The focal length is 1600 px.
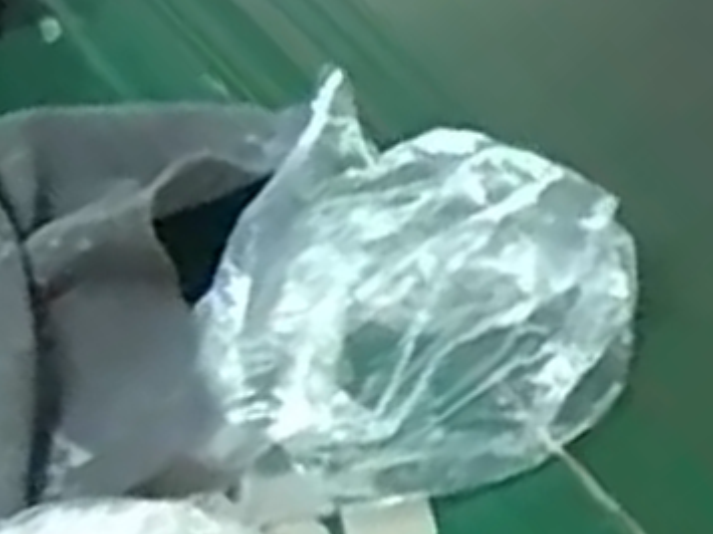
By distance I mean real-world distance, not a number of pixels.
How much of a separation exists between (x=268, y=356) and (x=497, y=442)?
9.0cm

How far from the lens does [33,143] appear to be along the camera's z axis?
707mm

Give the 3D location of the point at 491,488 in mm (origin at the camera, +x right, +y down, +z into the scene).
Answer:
(49, 82, 601)

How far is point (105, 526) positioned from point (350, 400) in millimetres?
98

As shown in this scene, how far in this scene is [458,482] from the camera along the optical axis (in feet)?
1.952

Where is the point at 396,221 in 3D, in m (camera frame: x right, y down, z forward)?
(0.015, -0.018, 0.620)

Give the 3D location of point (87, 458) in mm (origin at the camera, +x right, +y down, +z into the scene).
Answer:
(-101, 72, 594)

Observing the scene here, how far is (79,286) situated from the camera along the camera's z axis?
2.060 ft

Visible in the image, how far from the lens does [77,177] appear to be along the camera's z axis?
0.709 meters

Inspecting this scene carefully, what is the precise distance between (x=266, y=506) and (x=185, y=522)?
0.067m

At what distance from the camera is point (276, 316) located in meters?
0.593

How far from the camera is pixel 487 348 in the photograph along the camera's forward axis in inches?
23.19

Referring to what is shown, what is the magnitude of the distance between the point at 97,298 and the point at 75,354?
0.091 ft

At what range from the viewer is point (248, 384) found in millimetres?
579

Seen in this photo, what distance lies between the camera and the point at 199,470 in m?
0.588

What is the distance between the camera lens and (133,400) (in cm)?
60.0

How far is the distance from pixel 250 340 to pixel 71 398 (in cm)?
7.4

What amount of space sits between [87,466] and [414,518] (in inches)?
4.80
